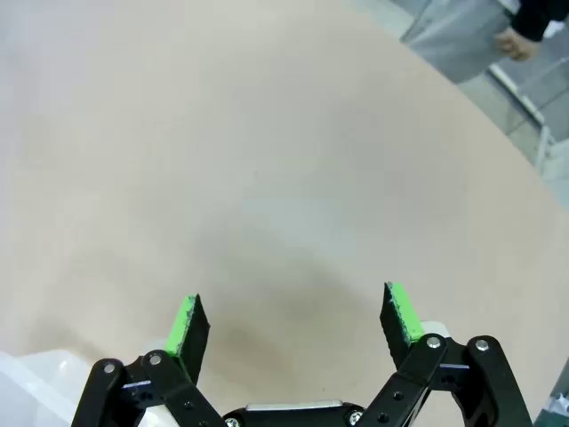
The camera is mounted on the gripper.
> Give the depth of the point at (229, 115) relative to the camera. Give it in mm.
262 millimeters.
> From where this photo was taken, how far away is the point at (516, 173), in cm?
30.1 centimeters.
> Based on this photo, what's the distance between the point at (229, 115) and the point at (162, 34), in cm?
11.8 centimeters.
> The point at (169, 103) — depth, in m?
0.256 meters.
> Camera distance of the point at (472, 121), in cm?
30.1 centimeters.
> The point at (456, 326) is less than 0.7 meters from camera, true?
Yep.
